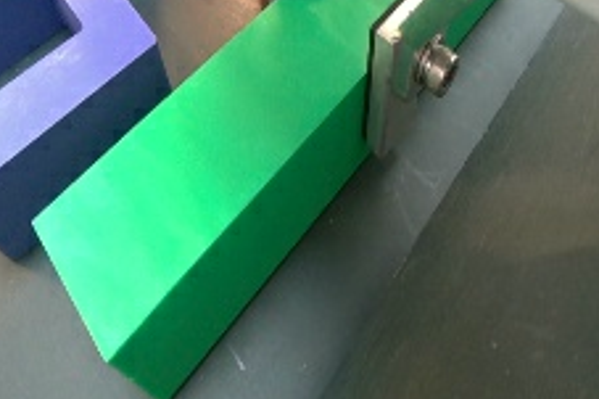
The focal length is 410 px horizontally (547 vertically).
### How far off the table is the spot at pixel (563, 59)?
~0.02 metres

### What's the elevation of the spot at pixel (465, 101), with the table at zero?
~0.00 metres

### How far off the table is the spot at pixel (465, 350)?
~0.03 metres

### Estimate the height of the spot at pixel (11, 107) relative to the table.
~0.03 metres

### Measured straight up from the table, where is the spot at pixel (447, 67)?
~0.04 metres

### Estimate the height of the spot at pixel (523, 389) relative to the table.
~0.05 metres

